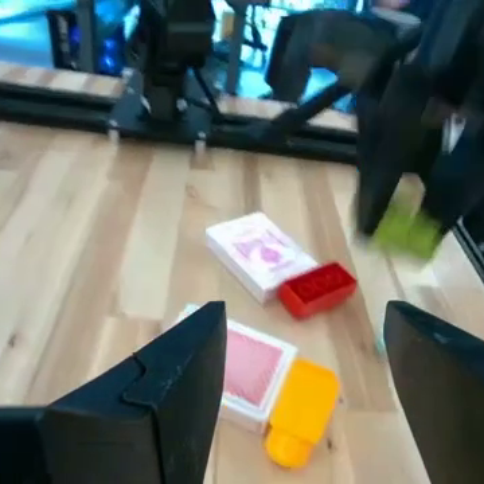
the red brick at pixel x=317, y=288 aperture needed = 37 mm.
nearest to cam (the card|the yellow brick at pixel x=304, y=395) = The yellow brick.
the red brick at pixel x=317, y=288 depth estimate = 372 mm.
